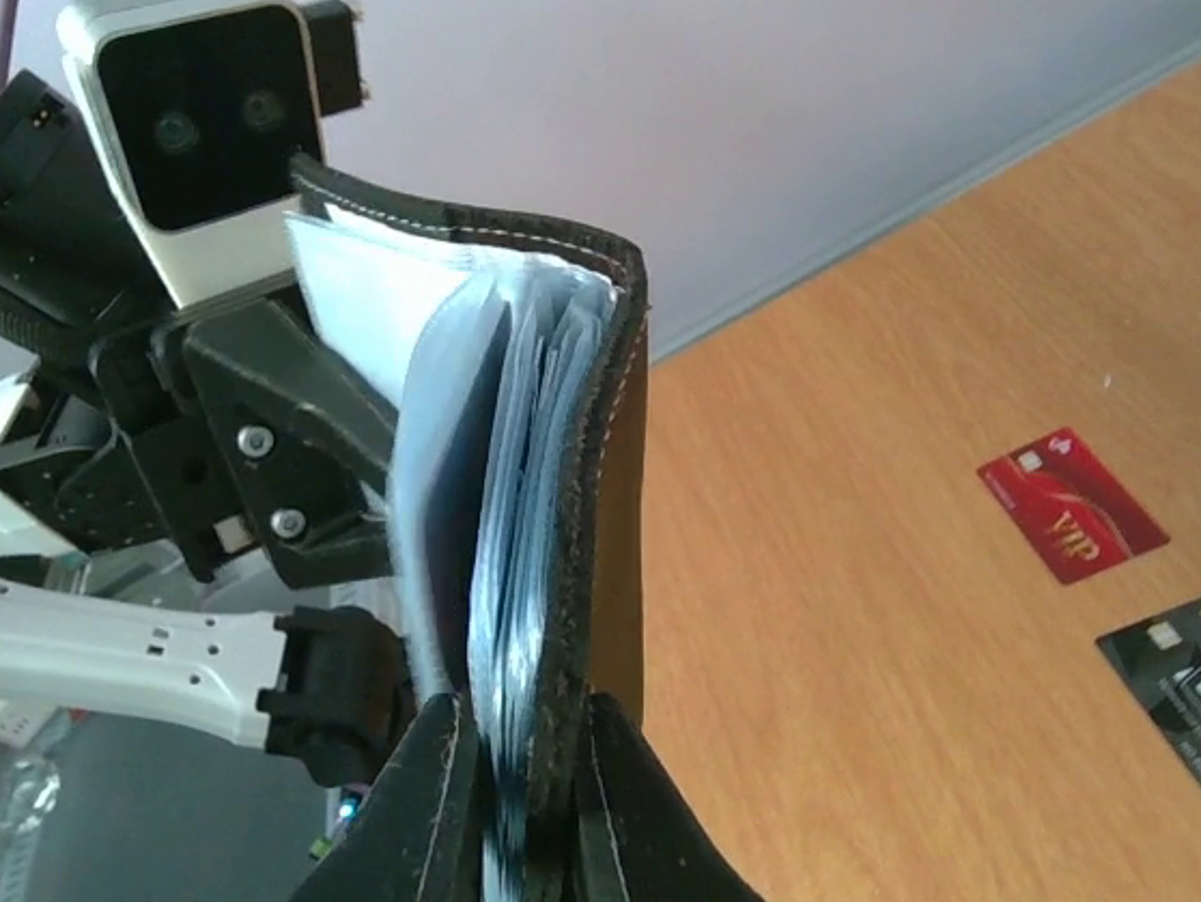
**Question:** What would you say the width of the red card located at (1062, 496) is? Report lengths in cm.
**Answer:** It's about 5.4 centimeters across.

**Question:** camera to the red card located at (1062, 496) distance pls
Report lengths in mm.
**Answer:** I'd estimate 450 millimeters.

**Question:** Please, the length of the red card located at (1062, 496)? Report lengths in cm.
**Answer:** I'd say 8.0 centimeters.

